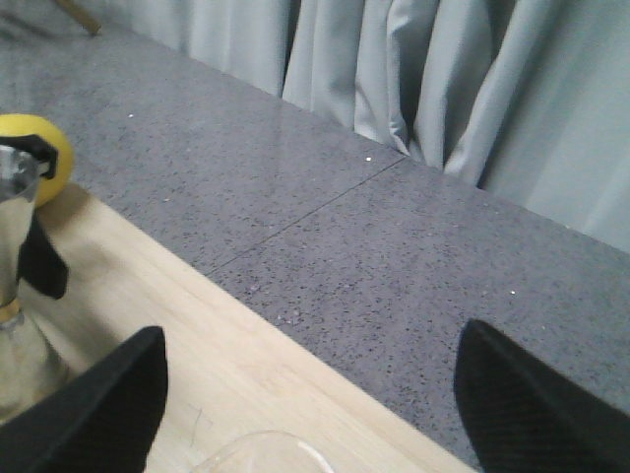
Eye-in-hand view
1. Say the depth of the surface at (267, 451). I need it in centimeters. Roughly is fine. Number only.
17
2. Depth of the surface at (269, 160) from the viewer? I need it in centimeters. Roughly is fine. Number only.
50
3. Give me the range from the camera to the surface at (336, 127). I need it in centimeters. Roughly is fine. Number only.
60
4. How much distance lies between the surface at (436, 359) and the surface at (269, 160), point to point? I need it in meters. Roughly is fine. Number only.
0.27
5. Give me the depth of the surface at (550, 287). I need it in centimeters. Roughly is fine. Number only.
40
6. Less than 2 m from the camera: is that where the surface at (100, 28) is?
Yes
